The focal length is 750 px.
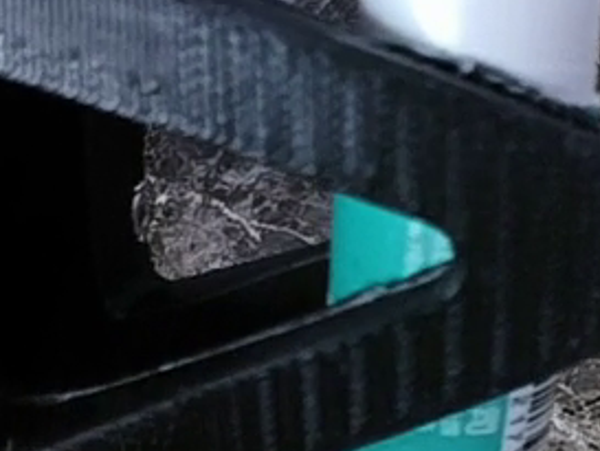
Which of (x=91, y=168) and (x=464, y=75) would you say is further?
(x=91, y=168)

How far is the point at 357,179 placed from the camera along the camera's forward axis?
0.052m

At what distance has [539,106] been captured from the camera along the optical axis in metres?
0.056

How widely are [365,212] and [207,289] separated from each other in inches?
1.62

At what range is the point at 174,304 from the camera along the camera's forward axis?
0.097 meters

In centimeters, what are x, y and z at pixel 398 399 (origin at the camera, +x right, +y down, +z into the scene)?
(0.7, 1.3, 5.7)

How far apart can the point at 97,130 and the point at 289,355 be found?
0.163 ft

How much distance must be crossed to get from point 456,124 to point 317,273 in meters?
0.040

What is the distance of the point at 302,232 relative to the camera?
403 millimetres

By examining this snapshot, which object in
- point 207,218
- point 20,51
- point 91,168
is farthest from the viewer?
point 207,218

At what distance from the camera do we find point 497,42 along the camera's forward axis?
5.7 cm

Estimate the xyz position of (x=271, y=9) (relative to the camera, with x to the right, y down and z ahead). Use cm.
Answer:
(-0.2, -1.5, 5.1)

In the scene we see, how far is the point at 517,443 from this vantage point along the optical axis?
2.57 inches

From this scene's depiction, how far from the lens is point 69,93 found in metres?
0.050

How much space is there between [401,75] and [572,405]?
282 mm

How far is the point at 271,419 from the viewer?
57 mm

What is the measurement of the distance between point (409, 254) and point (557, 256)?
1.1cm

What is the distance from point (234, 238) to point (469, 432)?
364 millimetres

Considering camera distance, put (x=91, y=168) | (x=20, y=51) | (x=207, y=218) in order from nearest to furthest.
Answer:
1. (x=20, y=51)
2. (x=91, y=168)
3. (x=207, y=218)

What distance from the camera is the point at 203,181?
17.94 inches

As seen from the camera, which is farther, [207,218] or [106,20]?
[207,218]

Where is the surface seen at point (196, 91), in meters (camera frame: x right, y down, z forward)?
(-0.007, -0.009, 0.050)

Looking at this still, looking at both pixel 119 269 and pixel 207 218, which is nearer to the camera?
pixel 119 269
